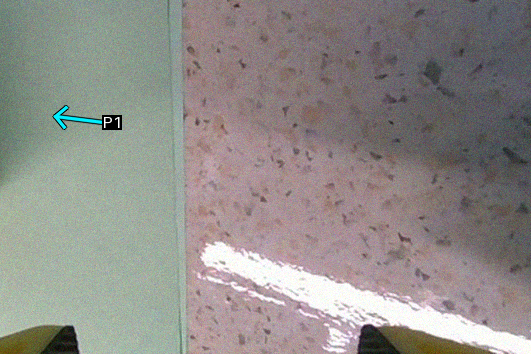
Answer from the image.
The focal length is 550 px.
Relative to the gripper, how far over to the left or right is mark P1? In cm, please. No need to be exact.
5 cm left
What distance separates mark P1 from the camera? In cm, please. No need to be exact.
17 cm
